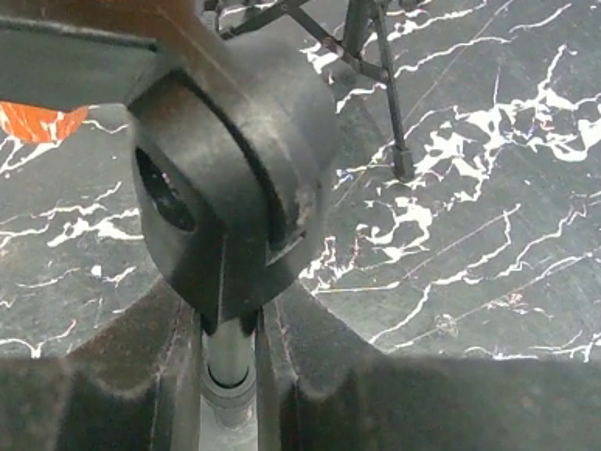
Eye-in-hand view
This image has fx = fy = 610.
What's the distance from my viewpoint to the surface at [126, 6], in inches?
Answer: 3
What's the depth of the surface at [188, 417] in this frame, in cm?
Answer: 9
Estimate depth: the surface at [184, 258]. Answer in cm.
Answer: 8
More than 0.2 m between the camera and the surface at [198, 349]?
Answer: no
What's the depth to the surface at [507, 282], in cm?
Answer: 37
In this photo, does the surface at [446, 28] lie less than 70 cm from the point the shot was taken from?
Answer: yes
